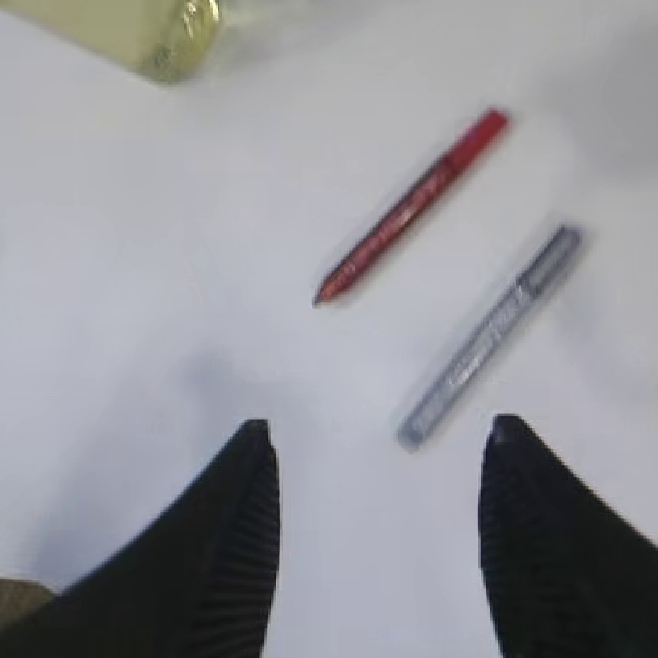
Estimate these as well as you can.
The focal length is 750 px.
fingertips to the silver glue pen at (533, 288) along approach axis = 21 cm.
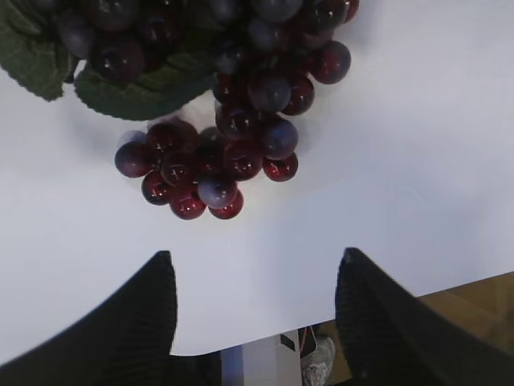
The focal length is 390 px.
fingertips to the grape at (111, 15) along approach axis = 5 cm.
